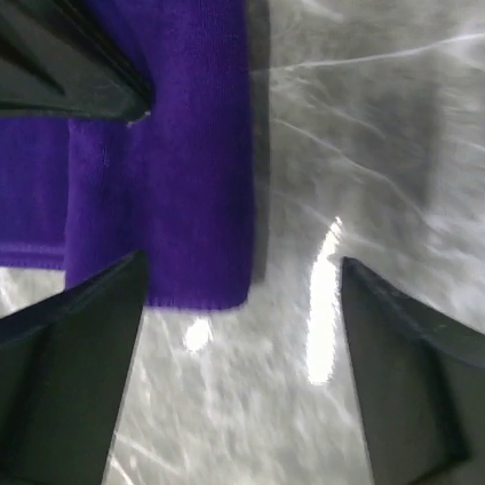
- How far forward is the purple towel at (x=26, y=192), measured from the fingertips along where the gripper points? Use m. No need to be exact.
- Estimated 0.09 metres.
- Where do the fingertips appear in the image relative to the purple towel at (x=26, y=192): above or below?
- In the image, the fingertips are below the purple towel at (x=26, y=192).
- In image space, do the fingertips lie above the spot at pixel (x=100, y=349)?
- Yes.
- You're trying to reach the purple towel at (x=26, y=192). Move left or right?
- Pretty sure it's left.
